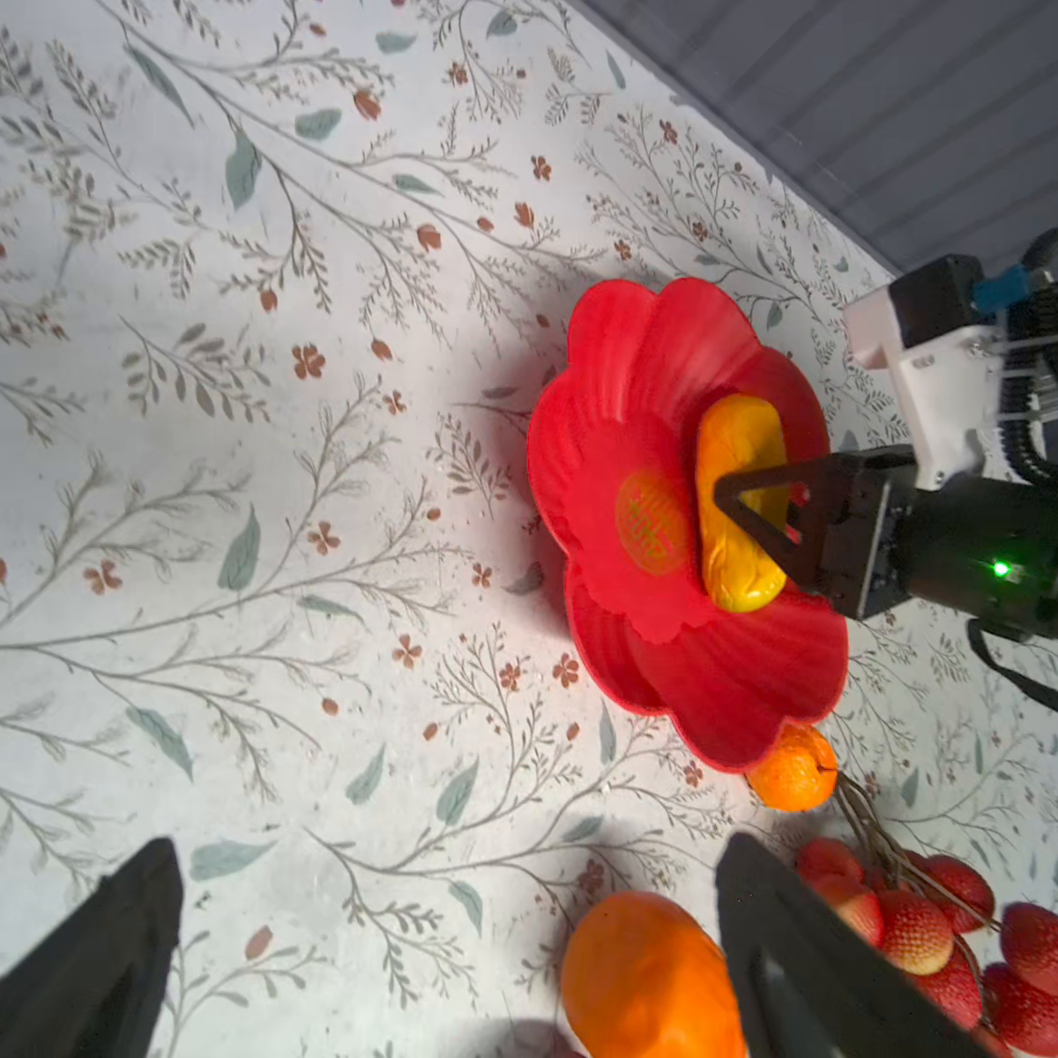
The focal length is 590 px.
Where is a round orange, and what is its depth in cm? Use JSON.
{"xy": [791, 780], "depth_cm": 33.4}
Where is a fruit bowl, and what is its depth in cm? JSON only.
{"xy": [738, 674], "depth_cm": 34.8}
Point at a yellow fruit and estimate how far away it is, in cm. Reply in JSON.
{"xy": [743, 578], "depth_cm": 34.2}
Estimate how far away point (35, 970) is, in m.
0.068
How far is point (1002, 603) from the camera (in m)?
0.247
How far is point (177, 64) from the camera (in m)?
0.275
